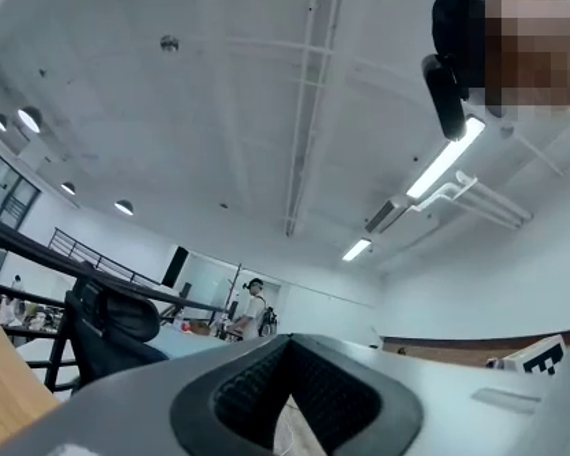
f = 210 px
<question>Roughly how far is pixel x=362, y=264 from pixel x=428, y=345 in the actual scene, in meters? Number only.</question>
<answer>2.547</answer>
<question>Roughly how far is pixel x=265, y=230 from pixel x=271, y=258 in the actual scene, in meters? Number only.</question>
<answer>0.765</answer>
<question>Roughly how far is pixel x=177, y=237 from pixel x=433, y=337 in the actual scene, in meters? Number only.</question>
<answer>5.900</answer>
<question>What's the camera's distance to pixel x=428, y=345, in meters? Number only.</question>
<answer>2.860</answer>
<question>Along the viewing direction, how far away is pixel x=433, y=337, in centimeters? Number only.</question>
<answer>279.1</answer>
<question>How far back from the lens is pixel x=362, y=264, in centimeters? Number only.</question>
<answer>511.4</answer>
